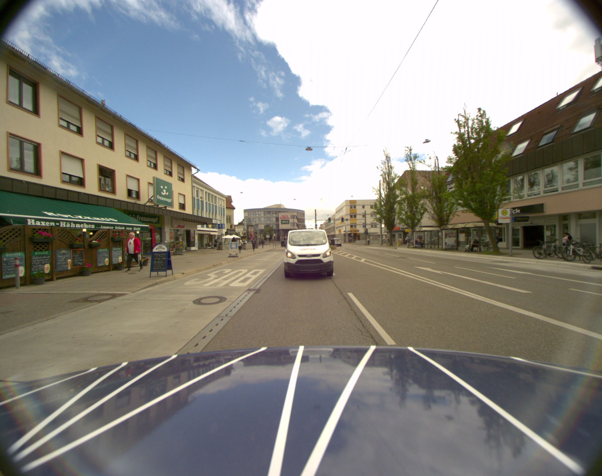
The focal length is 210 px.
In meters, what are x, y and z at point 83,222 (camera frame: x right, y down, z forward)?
(-8.94, -0.72, 8.62)

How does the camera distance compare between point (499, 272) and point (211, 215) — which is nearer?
point (499, 272)

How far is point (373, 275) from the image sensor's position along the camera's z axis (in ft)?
29.5

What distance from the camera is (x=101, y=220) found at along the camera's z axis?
32.6 feet

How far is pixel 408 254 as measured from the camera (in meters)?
18.5

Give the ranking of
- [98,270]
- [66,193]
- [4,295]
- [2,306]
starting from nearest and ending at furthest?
[2,306], [4,295], [98,270], [66,193]

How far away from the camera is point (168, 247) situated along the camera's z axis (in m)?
18.1

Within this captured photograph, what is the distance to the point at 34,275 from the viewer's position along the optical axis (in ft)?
22.3

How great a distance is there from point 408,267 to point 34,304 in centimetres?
1351

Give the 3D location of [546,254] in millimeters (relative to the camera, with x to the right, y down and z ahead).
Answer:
(14844, 879, 12826)

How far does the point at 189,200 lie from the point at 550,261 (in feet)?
97.7

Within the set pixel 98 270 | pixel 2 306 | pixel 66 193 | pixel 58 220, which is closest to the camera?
pixel 2 306

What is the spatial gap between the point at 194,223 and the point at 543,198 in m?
33.0

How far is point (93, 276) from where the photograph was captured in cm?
875

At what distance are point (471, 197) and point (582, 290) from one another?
13.6m

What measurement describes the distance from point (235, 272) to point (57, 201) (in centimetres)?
818

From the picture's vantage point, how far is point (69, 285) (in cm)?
738

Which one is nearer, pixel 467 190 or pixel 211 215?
pixel 467 190

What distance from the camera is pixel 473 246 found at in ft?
65.0

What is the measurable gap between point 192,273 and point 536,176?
29639 millimetres

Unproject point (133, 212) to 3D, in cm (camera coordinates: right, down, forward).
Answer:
(-1066, -179, 1339)

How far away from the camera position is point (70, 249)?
25.6 feet

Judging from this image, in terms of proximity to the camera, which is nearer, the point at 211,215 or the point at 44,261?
the point at 44,261
